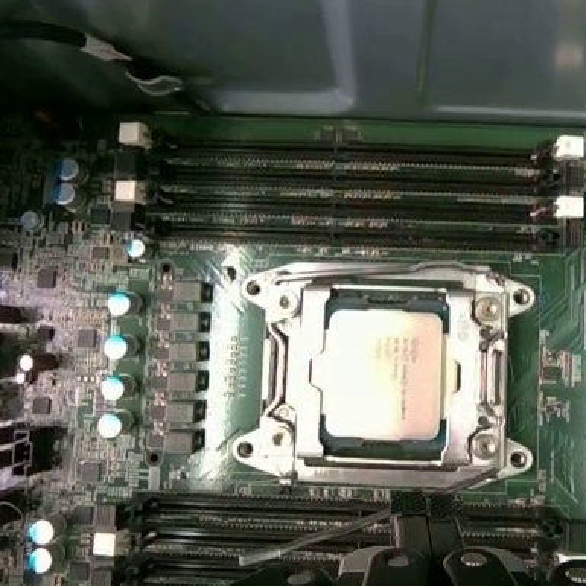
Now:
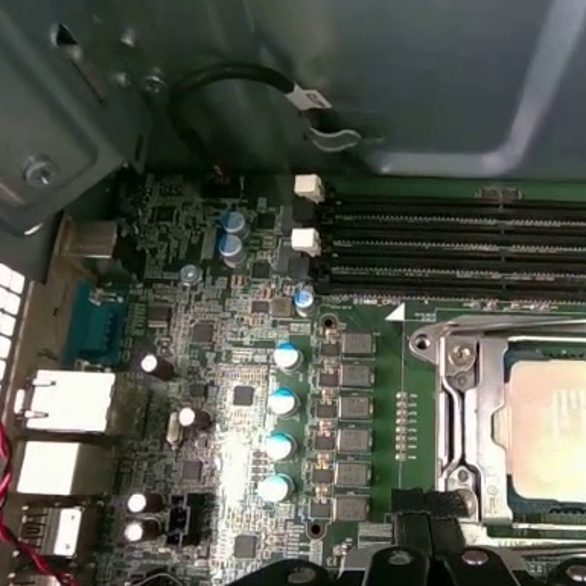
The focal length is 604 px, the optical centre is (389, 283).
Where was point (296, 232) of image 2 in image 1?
[118, 184]
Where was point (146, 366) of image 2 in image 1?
out of view
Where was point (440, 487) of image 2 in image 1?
[262, 424]
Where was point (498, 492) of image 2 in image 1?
[311, 429]
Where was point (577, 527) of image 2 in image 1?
[384, 461]
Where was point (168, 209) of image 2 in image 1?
[7, 151]
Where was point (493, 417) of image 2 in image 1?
[312, 362]
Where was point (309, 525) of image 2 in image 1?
[148, 454]
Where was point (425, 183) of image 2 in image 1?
[265, 123]
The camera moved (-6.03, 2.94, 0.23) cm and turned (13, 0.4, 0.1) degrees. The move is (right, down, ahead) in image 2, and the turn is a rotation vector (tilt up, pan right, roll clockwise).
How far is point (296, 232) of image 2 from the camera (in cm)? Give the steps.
Same point in image 1: (118, 184)
Lens distortion: small
With the camera's turn undone = (118, 184) rotated by (-13, -0.4, -0.1) degrees = (116, 322)
Shift in x = 116 - 296 = -180 px
Pixels from centre = 116 - 389 = -273 px
Depth = (focal length * move right - pixels from centre * move ahead) / shift = (604 * (-6.03) - (-273) * 0.23) / (-180) = (-3642.12 - (-62.79)) / (-180) = -3579.33 / (-180) = 19.9 cm
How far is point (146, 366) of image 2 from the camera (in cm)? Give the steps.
Same point in image 1: out of view, so can't triangulate
Estimated depth ~ 19.0 cm
